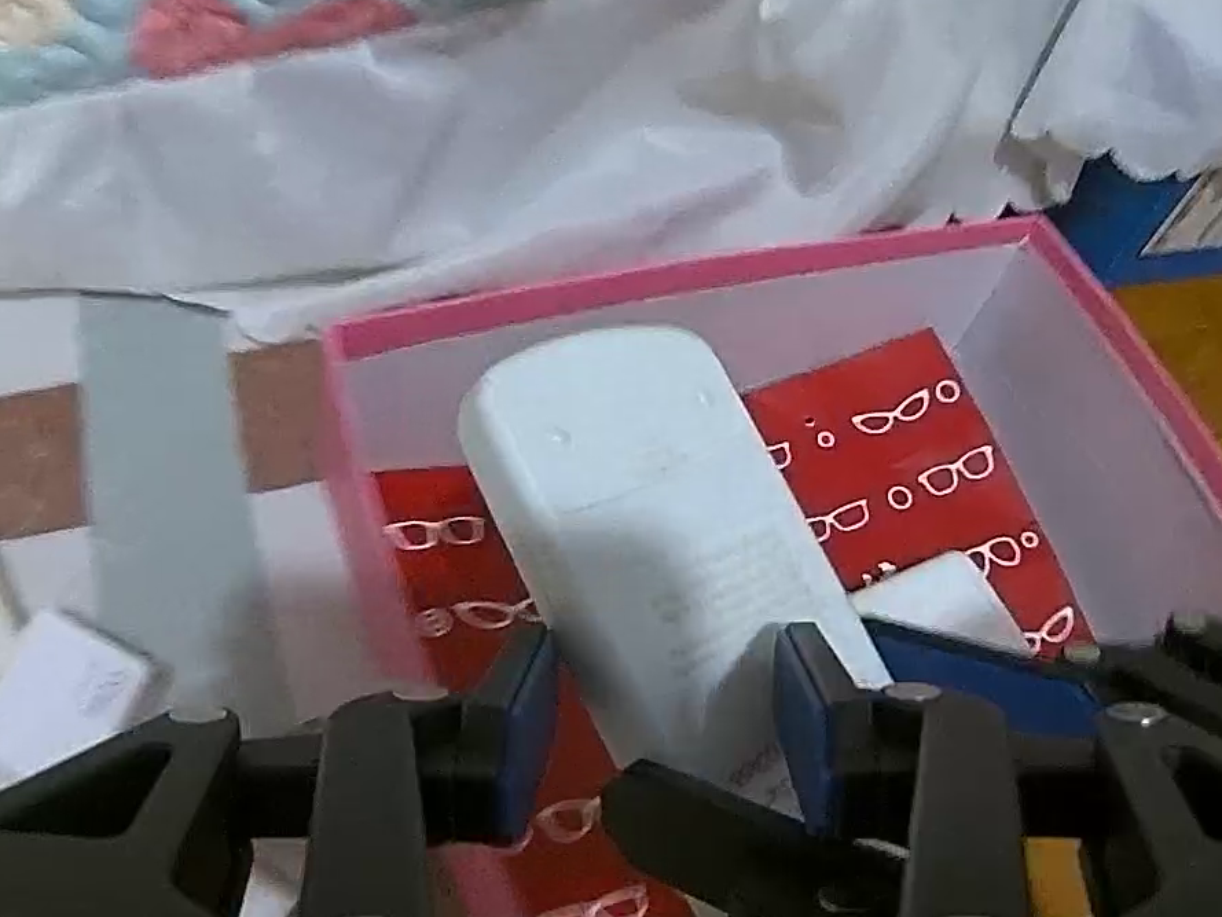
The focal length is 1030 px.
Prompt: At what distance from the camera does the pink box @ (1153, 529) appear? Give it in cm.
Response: 36.7 cm

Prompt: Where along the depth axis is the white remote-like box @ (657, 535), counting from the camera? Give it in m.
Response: 0.159 m

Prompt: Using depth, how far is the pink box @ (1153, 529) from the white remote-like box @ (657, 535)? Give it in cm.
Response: 28.6 cm

